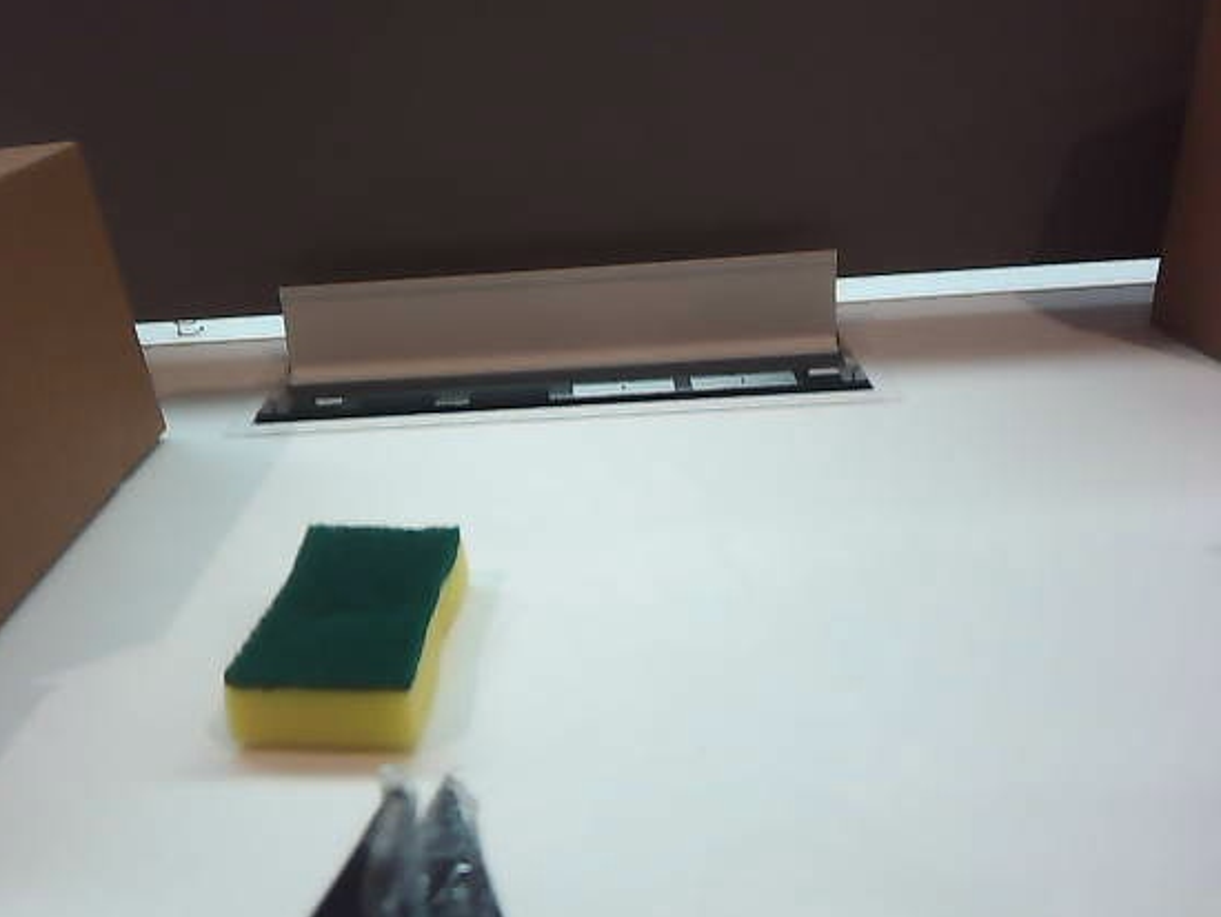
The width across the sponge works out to 7 centimetres.
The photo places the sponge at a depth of 36 centimetres.
